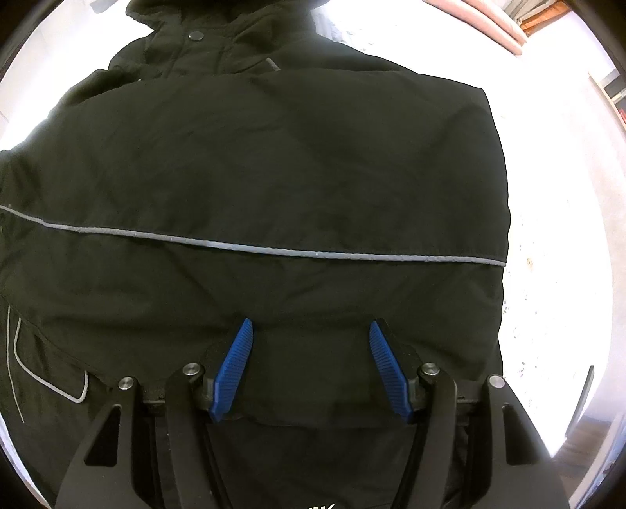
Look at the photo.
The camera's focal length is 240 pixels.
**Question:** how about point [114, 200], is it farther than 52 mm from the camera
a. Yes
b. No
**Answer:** a

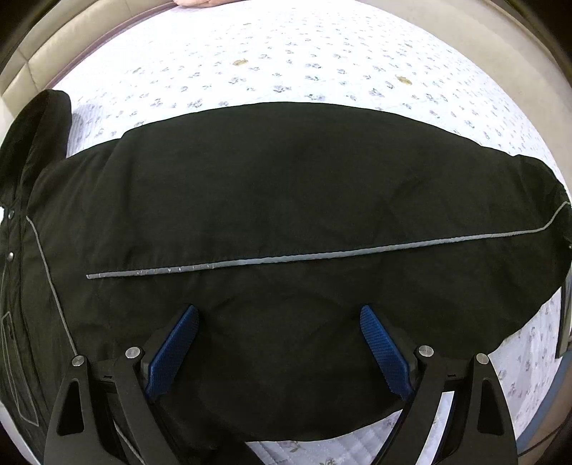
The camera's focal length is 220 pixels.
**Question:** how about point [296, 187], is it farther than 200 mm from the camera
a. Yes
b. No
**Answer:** b

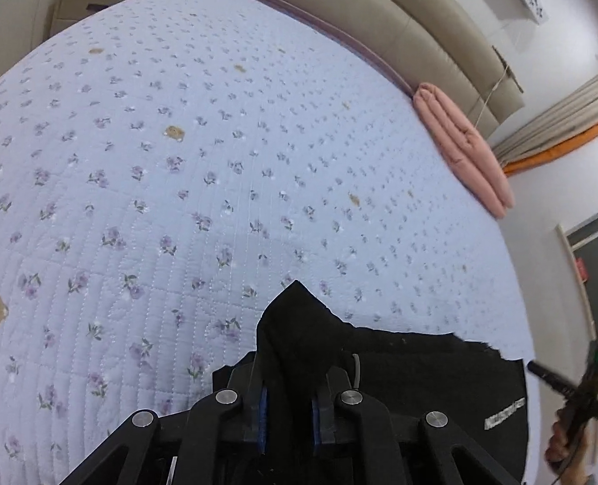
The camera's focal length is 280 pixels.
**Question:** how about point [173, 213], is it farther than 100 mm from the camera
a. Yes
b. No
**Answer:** a

